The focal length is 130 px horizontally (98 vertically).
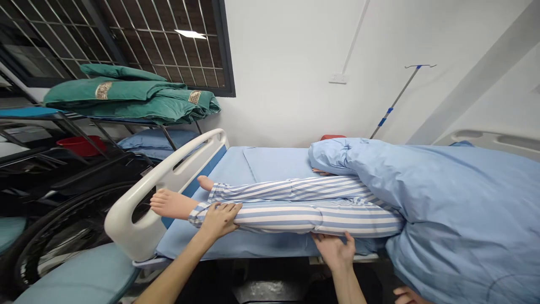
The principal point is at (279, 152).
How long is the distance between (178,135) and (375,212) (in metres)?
1.788

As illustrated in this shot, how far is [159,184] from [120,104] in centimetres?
99.1

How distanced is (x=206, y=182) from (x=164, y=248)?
295mm

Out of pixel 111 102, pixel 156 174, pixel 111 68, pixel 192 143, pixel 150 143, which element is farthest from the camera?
pixel 150 143

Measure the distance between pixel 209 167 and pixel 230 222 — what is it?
0.551m

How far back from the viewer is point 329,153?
30.23 inches

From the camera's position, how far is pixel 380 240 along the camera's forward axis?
1.622 ft

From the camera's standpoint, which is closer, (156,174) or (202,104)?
(156,174)

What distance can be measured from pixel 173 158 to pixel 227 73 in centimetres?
117.2

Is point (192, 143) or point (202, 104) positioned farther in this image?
point (202, 104)

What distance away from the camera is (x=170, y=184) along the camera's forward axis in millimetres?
497

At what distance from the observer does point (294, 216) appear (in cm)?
38.2

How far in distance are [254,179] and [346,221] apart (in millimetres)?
525

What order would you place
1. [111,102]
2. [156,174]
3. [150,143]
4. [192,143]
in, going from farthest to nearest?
[150,143], [111,102], [192,143], [156,174]

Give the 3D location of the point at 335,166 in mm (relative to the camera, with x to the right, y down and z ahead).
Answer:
(326, 109, 769)

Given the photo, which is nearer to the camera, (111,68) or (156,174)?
(156,174)

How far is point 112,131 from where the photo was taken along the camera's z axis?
4.847 feet

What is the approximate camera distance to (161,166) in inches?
18.56

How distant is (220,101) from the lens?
133.3cm

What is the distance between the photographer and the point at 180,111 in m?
0.921

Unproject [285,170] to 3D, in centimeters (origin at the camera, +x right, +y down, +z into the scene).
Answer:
(3.4, 15.8, 89.5)

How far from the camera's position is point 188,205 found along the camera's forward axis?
0.375 metres

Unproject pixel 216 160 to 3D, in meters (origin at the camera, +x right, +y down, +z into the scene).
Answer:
(-0.435, 0.067, 0.893)
